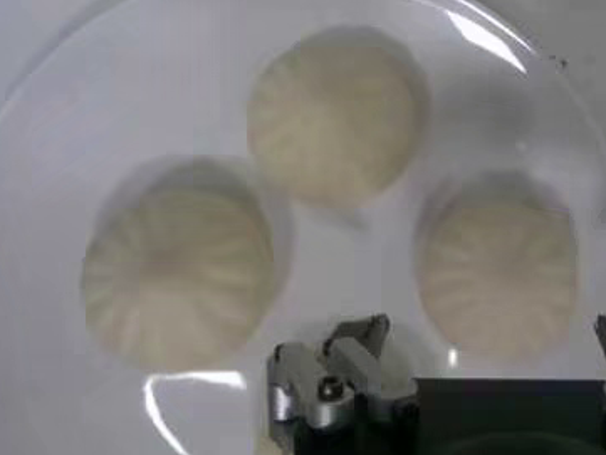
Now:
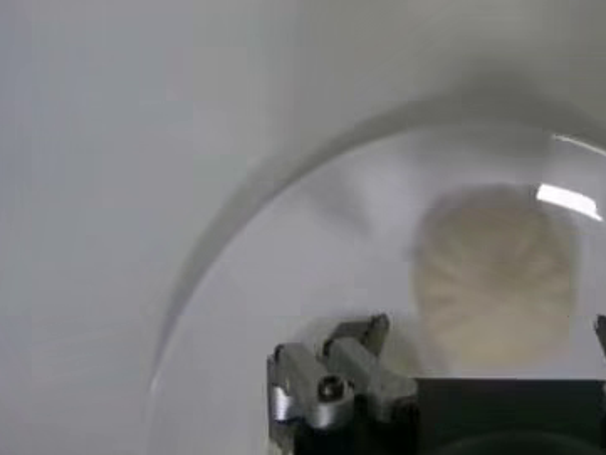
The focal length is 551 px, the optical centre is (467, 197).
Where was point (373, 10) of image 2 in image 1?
out of view
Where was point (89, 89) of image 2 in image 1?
out of view
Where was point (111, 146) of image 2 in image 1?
out of view
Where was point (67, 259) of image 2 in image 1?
out of view
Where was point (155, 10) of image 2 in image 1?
out of view
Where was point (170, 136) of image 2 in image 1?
out of view
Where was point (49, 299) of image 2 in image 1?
out of view
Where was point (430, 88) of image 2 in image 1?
out of view
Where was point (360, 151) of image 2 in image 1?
out of view
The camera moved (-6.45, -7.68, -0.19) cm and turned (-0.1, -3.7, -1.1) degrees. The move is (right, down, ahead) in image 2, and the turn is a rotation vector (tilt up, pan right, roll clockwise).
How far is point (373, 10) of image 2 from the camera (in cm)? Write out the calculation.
In image 1: out of view, so can't triangulate
Estimated depth ≈ 28.0 cm
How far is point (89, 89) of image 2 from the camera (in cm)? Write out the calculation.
In image 1: out of view, so can't triangulate
Estimated depth ≈ 25.9 cm
